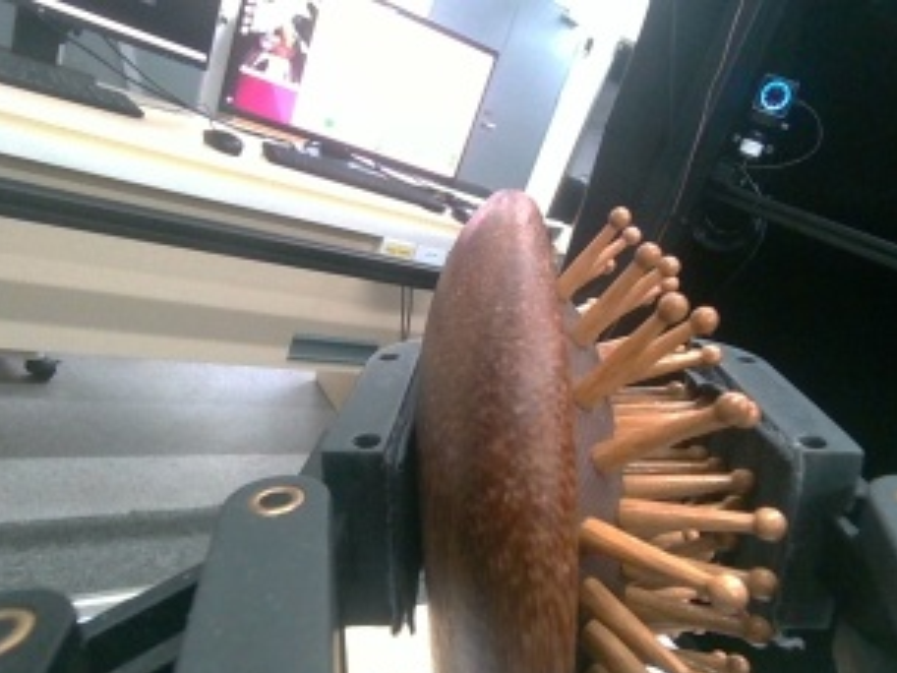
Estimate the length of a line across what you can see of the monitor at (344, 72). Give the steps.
Physical size: about 61.0 cm
Edge pixels: (233, 35), (476, 116)
Apparent size = sqrt((476 - 233)^2 + (116 - 35)^2) = 256 px
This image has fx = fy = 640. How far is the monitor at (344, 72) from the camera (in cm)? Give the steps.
Depth = focal length * physical size / apparent size = 640 * 61.0 / 256 = 152.5 cm
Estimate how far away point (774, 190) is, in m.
1.325
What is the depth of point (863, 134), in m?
1.197
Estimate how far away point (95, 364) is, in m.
1.745
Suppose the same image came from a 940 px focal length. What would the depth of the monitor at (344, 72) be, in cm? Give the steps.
Depth = focal length * physical size / apparent size = 940 * 61.0 / 256 = 224.0 cm
